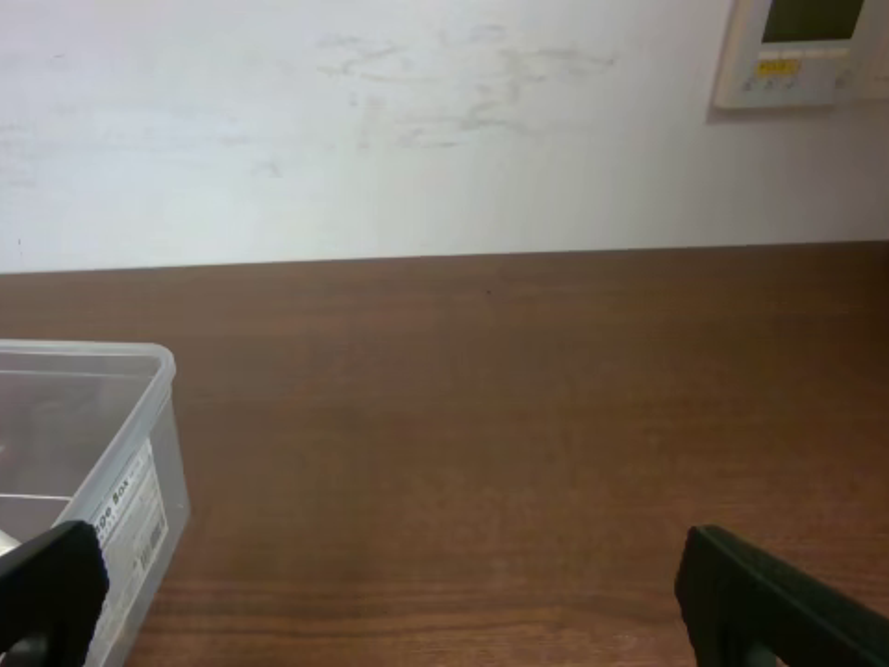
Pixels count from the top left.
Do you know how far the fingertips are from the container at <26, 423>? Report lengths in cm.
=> approx. 28.6 centimetres
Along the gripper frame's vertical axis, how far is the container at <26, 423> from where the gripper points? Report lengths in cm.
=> down: 10.1 centimetres
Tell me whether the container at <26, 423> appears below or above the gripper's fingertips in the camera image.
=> above
